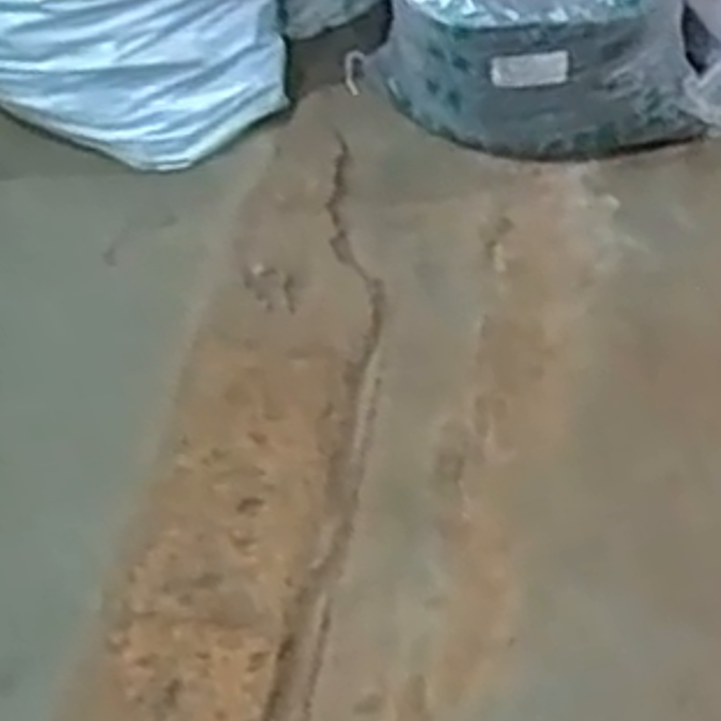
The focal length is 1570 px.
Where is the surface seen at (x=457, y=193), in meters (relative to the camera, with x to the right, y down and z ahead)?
(0.083, -0.143, 1.340)

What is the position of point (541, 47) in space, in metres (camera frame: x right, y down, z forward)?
(0.145, -0.253, 1.250)

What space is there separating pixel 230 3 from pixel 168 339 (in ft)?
1.048

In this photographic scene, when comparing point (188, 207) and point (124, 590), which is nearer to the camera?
point (124, 590)

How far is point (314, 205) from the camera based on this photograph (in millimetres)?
1357

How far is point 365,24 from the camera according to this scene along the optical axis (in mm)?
1544

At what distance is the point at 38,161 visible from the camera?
1373mm

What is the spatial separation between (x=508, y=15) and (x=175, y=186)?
32.3 centimetres

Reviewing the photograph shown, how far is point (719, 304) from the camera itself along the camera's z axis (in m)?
1.229

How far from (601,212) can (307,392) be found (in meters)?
0.325

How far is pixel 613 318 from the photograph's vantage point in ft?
3.993

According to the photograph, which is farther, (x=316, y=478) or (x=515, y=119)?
(x=515, y=119)

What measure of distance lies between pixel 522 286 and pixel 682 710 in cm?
38.7

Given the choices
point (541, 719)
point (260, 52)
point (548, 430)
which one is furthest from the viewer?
point (260, 52)

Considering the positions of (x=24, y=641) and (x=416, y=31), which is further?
(x=416, y=31)

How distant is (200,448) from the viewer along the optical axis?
3.651ft

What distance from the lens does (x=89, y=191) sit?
1.346 metres

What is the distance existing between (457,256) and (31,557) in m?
0.427

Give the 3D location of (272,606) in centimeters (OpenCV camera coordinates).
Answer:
(-5.4, 15.5, 103.1)

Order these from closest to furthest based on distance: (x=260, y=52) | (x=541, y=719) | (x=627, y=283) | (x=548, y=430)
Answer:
(x=541, y=719), (x=548, y=430), (x=627, y=283), (x=260, y=52)

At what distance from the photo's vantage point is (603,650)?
3.301 feet

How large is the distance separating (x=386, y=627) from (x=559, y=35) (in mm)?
508

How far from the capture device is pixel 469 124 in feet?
4.412
